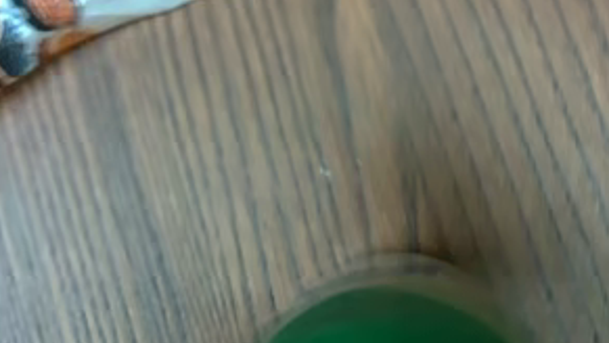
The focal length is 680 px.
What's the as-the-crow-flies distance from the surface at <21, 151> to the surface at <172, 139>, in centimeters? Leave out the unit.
4.2

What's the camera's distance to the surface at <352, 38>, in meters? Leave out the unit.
0.185

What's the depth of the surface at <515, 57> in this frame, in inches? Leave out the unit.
7.0

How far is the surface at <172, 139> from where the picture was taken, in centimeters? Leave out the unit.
19.2

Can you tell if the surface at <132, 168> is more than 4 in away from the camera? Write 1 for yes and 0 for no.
1

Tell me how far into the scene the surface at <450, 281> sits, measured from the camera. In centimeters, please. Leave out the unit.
18.0

